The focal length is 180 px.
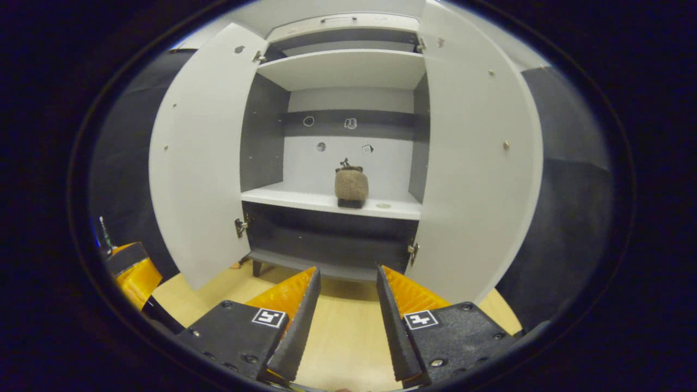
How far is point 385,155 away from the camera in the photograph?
1.944 ft

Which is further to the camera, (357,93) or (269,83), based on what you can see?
(357,93)

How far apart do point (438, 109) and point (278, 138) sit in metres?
0.563

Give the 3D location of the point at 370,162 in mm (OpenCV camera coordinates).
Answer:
(71, -153, 610)

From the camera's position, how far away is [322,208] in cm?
36.4

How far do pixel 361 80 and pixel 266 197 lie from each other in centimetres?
53.0

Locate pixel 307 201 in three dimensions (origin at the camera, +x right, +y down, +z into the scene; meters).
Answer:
(-0.097, 0.004, 0.385)

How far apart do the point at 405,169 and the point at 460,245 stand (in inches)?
18.08

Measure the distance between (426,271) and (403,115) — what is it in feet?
1.840

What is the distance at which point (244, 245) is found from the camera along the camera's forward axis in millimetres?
431

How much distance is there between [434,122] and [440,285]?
314 mm

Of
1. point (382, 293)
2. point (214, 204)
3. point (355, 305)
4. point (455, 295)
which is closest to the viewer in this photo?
point (382, 293)

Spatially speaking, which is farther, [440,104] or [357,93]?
[357,93]

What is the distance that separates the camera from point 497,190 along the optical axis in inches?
4.75

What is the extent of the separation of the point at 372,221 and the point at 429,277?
1.240 ft

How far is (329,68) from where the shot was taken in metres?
0.387

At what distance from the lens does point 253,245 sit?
1.538 feet

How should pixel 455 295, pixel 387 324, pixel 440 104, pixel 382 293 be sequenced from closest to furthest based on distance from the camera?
pixel 387 324 < pixel 382 293 < pixel 455 295 < pixel 440 104

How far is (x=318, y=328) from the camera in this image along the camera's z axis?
0.982 feet

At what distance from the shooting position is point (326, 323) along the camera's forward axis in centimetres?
31.8

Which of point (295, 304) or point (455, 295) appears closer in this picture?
point (295, 304)

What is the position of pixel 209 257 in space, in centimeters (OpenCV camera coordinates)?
(-33.8, 15.7, 29.4)

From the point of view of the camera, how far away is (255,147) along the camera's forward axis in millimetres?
462
